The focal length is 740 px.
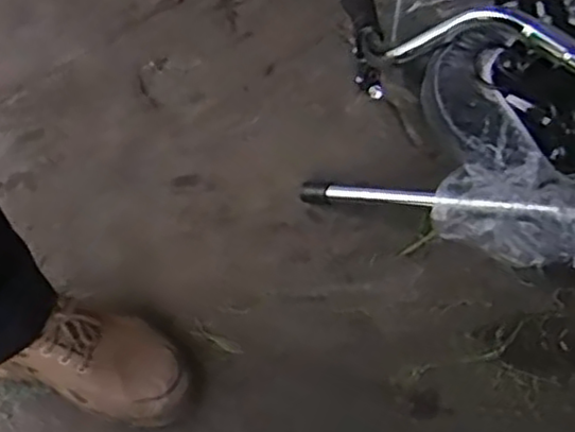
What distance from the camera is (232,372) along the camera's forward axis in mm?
694

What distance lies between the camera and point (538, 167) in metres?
0.69

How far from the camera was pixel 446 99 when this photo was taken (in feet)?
2.27

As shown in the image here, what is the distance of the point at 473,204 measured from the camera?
2.272 feet

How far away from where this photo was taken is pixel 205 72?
0.99 m

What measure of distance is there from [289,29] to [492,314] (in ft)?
1.69

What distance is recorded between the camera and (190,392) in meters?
0.65

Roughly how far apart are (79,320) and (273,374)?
0.612 feet

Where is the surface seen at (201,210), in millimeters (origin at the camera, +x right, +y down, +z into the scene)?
(-98, -6, 834)

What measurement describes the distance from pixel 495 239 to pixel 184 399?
31.7cm

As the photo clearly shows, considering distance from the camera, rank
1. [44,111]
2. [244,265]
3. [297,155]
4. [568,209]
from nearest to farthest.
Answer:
[568,209] < [244,265] < [297,155] < [44,111]

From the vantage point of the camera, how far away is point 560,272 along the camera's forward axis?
2.439ft

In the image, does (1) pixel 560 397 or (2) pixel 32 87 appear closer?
(1) pixel 560 397

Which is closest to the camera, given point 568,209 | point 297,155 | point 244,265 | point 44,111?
point 568,209

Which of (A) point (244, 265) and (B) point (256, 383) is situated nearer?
(B) point (256, 383)

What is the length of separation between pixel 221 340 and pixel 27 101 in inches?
18.46

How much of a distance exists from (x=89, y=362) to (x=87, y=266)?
188 millimetres

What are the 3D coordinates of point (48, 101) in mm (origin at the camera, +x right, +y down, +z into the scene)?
(-318, -152, 975)

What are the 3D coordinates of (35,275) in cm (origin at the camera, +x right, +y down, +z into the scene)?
(-22.0, 5.2, 63.4)

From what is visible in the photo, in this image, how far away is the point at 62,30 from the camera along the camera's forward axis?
3.696 ft

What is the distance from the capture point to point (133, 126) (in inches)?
37.50

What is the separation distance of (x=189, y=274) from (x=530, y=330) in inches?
13.64

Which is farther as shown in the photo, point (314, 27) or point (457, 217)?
point (314, 27)
